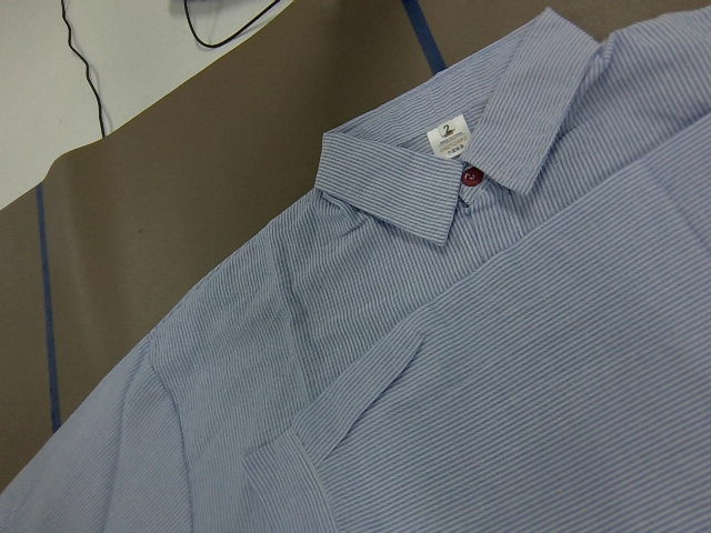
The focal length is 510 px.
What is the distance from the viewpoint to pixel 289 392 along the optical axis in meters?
0.339

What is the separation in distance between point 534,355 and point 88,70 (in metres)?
0.715

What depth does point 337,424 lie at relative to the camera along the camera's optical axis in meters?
0.317

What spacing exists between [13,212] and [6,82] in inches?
16.12

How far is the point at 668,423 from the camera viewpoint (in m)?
0.243

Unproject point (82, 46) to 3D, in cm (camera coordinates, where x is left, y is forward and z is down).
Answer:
(39.2, 73.2, -31.3)

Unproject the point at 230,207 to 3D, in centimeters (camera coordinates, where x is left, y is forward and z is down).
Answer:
(9.9, 40.1, -4.5)

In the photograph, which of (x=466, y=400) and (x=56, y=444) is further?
(x=56, y=444)

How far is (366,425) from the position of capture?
0.310 m

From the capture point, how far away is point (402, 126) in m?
0.348

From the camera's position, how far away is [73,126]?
2.291 feet

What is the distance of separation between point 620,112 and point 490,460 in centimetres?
20.7

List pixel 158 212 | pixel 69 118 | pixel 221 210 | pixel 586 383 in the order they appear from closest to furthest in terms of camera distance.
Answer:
1. pixel 586 383
2. pixel 221 210
3. pixel 158 212
4. pixel 69 118

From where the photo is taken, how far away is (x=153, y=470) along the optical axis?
371 mm

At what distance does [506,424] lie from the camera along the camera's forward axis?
0.906ft

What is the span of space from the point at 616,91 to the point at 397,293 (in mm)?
172

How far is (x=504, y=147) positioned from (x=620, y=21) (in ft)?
0.332

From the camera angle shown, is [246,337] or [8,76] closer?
[246,337]

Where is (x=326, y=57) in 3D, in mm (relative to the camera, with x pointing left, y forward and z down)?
(24, 394, -160)

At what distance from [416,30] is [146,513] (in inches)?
15.53

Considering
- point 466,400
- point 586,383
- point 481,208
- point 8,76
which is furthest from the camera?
point 8,76

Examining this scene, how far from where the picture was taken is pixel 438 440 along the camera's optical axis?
0.290m

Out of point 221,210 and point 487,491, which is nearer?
point 487,491
